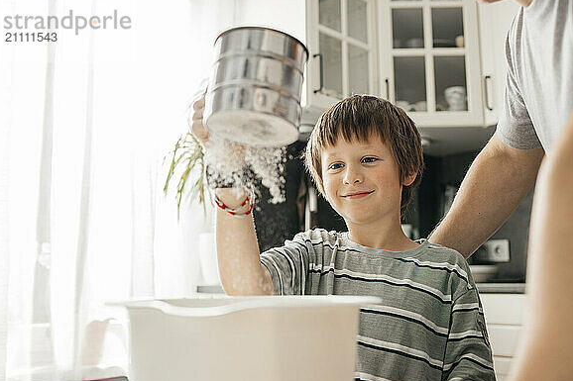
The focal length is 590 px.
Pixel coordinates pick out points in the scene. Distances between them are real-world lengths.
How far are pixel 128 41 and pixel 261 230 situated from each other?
87 centimetres

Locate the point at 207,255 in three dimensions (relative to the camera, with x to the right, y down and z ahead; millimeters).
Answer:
(-269, 223, 2010)

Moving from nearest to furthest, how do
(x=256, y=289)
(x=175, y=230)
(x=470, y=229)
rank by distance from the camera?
(x=256, y=289), (x=470, y=229), (x=175, y=230)

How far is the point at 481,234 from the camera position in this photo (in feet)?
3.44

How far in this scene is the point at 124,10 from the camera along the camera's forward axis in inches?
76.5

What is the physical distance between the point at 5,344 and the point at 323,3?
1.56 m

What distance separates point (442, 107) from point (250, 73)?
198 cm

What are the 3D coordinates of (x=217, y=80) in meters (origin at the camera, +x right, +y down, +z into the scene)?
(-0.06, -0.10, 0.55)

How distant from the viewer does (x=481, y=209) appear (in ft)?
3.45

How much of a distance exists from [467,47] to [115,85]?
1.37 metres

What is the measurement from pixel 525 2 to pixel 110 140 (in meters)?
1.44

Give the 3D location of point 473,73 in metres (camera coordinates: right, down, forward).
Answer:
(0.74, -0.46, 2.34)

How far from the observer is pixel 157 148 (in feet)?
6.53

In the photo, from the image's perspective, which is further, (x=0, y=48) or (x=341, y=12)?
(x=341, y=12)

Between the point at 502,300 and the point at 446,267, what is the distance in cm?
128

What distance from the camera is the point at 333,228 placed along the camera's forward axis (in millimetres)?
2537

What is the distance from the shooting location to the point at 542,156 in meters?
1.03

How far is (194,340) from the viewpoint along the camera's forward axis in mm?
447

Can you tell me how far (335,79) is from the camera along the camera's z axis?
2233mm

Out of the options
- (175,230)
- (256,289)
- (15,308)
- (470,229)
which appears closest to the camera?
(256,289)

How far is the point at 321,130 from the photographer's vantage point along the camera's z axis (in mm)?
956

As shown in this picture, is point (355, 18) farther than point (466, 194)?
Yes
